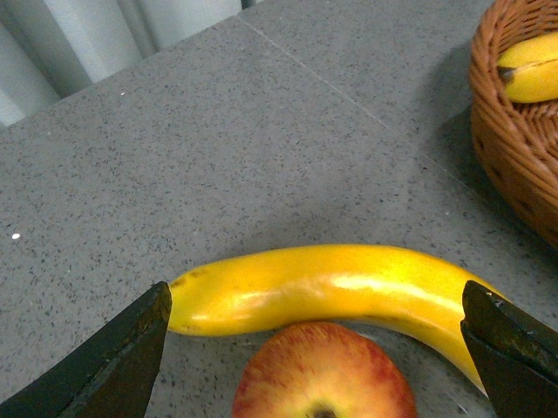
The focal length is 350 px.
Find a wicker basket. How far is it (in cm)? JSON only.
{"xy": [514, 135], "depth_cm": 15.9}
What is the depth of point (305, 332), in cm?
12.4
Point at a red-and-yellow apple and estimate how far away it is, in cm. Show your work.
Position in the image: (316, 370)
Opposite edges: (244, 369), (398, 369)
Apparent size = 398 - 244 = 154 px
Real size: about 5.2 cm
Depth = focal length * real size / apparent size = 350 * 5.2 / 154 = 11.8 cm
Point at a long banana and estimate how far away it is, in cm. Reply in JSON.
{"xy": [404, 291], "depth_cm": 13.7}
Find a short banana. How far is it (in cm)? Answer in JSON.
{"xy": [527, 65], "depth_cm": 20.5}
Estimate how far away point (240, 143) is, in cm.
23.1
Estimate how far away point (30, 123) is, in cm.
24.6
